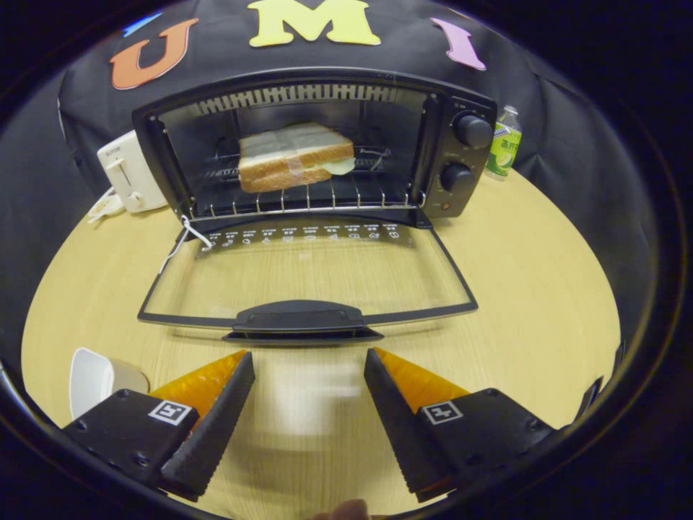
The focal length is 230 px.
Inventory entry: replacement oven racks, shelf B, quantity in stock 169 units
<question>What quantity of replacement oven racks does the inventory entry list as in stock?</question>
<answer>The entry lists 169 units in stock.</answer>
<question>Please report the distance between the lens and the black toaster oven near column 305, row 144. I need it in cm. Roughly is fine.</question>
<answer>19 cm.</answer>
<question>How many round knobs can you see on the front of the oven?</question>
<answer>There are two round knobs on the front of the oven.</answer>
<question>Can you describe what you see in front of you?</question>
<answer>A black countertop oven stands on a light table with its glass door folded down and a sandwich on the rack inside. A white appliance is to its left, a bottle with a green label is to its right, and a white cup-like container sits near the lower left. Colourful letters hang on the dark backdrop, and two gripper fingers with orange parts reach in from the bottom.</answer>
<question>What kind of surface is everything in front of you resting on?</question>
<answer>A light wood-grain tabletop</answer>
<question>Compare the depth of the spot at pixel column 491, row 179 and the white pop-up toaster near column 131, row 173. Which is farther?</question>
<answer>The spot at pixel column 491, row 179.</answer>
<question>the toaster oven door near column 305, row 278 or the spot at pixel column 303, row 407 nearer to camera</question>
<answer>The spot at pixel column 303, row 407.</answer>
